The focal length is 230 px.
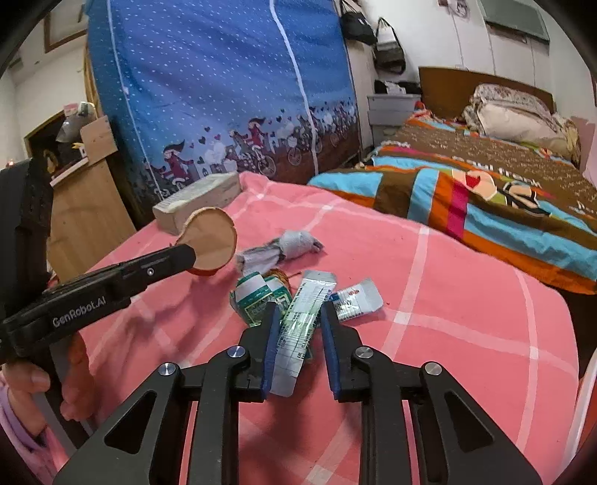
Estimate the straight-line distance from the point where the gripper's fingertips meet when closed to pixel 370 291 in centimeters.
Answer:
4.9

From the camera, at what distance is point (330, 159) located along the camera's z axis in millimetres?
1275

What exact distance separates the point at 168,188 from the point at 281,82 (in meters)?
0.67

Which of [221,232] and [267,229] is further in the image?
[267,229]

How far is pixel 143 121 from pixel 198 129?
0.658ft

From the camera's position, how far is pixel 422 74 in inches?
55.76

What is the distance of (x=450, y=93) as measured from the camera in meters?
1.33

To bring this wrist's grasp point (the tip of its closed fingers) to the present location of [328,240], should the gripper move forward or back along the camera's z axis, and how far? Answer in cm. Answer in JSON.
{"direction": "forward", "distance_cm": 7.3}

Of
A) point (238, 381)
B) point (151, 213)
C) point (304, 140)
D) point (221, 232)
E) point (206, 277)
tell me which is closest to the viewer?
point (238, 381)

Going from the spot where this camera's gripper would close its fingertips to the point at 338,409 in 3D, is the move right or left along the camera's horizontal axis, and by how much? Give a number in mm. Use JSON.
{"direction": "right", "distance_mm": 19}

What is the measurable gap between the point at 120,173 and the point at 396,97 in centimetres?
199.1

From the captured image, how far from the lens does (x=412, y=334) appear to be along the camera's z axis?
116 mm

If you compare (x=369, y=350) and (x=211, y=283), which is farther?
(x=211, y=283)

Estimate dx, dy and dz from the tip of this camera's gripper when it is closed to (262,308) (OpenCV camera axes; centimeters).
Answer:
(-2.1, -0.2, 0.1)

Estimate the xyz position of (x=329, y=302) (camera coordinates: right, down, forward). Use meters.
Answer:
(0.018, 0.028, 0.118)

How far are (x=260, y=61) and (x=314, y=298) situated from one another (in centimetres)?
101.9

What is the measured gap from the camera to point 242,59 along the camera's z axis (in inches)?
25.90

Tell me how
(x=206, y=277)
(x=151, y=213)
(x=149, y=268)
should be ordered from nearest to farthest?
(x=149, y=268)
(x=206, y=277)
(x=151, y=213)

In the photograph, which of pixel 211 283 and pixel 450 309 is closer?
pixel 450 309

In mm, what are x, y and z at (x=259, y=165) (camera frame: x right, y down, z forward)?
(-151, -345, 899)

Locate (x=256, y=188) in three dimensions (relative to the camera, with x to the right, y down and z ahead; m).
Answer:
(-0.056, -0.087, 0.316)

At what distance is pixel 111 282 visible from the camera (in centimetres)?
8.2

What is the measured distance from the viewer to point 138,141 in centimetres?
54.9

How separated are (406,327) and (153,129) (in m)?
0.80

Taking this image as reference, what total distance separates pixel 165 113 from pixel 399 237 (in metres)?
0.77

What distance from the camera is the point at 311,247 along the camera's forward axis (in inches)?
7.26

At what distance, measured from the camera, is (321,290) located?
0.13 m
